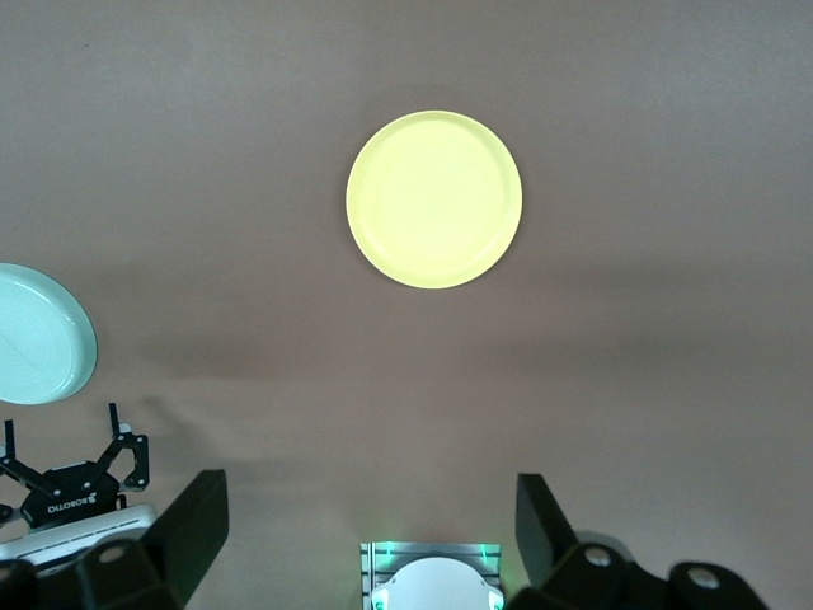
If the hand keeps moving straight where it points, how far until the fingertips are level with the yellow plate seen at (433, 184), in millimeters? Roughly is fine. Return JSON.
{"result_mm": 377}

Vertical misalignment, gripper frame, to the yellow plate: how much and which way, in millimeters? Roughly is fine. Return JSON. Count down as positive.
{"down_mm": -147}

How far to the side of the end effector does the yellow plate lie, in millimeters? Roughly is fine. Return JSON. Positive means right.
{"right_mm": 40}

